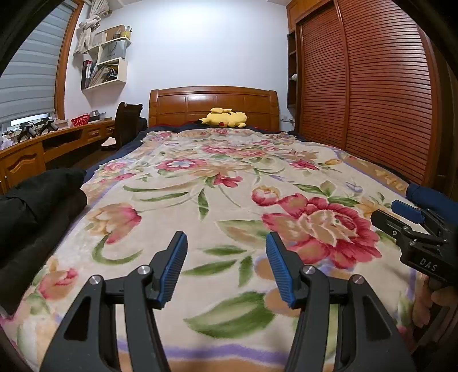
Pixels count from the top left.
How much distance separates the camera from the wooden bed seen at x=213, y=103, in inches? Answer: 69.4
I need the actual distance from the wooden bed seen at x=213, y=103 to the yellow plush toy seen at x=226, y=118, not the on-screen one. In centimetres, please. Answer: 31.9
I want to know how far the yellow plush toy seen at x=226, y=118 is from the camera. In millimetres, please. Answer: 1624
